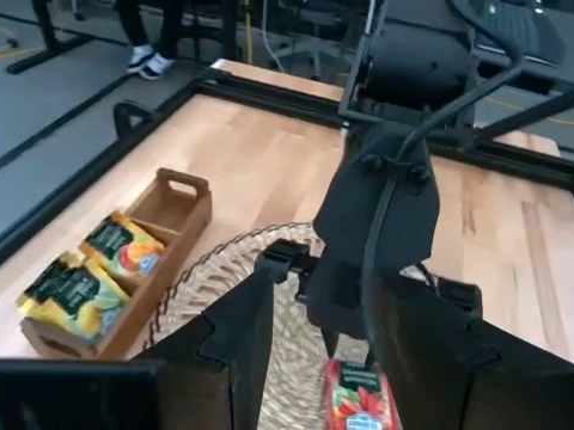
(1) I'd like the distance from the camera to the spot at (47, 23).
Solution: approx. 97.2 inches
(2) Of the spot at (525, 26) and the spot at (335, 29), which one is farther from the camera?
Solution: the spot at (335, 29)
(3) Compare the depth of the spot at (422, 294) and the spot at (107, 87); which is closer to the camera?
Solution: the spot at (422, 294)
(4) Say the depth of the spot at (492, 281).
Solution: approx. 19.7 inches
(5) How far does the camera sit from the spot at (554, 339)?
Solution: approx. 17.7 inches
